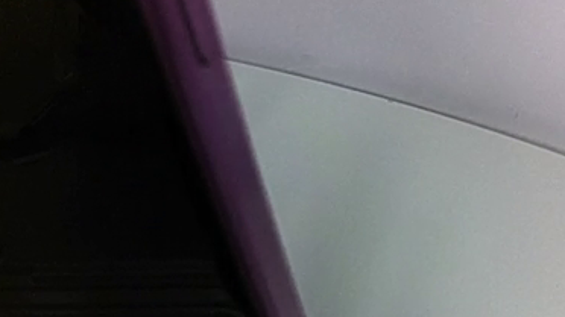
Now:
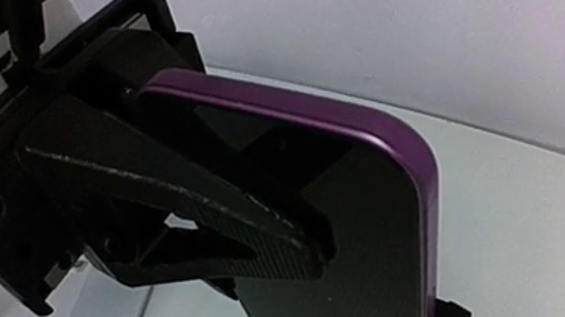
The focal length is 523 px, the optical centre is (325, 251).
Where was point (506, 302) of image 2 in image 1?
[460, 280]
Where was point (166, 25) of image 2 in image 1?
moved
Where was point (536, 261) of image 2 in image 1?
[487, 239]
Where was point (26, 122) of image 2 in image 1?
moved
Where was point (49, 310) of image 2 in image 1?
moved
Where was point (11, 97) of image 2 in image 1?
moved
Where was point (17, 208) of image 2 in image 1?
moved
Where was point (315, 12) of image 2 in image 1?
out of view
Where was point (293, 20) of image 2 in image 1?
out of view
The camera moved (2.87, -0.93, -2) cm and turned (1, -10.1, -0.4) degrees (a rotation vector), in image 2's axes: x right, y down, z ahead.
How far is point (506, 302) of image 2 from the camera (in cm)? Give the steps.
Same point in image 1: (460, 280)
Lens distortion: too large to triangulate
Estimated depth: about 36.8 cm
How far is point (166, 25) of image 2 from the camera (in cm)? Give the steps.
Same point in image 1: it moved, so can't triangulate
Estimated depth: about 16.0 cm
